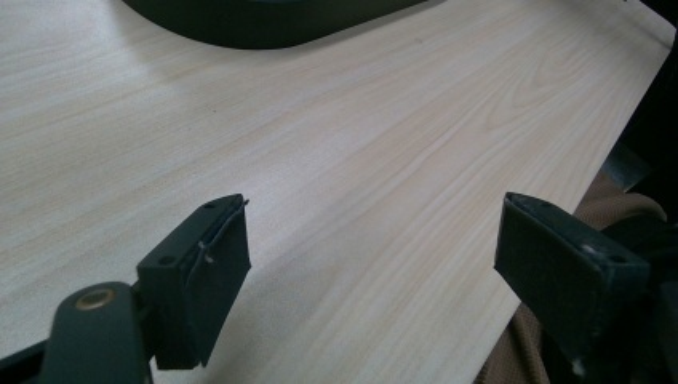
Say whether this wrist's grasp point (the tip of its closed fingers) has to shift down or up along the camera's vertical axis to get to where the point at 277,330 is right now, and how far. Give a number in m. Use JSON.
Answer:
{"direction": "down", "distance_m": 0.044}

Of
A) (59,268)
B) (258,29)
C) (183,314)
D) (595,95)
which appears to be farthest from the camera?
(595,95)

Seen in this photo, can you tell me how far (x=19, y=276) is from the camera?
0.11 m

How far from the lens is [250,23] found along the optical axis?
7.05 inches

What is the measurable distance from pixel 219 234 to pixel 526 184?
0.19m

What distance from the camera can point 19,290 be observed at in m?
0.11

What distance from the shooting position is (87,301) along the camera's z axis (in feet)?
0.20

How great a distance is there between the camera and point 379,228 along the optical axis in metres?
0.16

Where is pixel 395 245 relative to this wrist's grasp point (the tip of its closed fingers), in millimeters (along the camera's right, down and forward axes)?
(16, 18, 46)

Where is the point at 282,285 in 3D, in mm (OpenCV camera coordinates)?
(-21, 37, 135)

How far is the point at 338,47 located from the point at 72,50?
13.9 centimetres

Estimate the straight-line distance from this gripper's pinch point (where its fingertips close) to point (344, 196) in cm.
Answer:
5.2

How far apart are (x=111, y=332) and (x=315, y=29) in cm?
19.5

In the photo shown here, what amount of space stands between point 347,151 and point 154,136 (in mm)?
90

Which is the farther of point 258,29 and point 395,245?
point 258,29

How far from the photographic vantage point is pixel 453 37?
0.26m

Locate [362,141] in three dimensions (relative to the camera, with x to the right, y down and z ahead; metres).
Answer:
(0.013, -0.026, 0.184)

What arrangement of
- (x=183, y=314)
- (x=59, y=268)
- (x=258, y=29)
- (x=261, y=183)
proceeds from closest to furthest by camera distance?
1. (x=183, y=314)
2. (x=59, y=268)
3. (x=261, y=183)
4. (x=258, y=29)

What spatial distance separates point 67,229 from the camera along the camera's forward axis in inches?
4.84

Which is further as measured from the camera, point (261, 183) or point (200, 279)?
point (261, 183)

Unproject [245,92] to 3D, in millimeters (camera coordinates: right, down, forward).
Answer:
(-47, -51, 178)

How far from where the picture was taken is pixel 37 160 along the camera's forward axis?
13.2cm

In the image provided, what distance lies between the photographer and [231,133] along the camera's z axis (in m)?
0.16

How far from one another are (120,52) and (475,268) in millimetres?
201

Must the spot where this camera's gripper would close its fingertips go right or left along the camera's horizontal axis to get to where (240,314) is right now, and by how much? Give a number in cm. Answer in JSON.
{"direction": "left", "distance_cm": 4.6}

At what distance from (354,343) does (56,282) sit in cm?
10.5
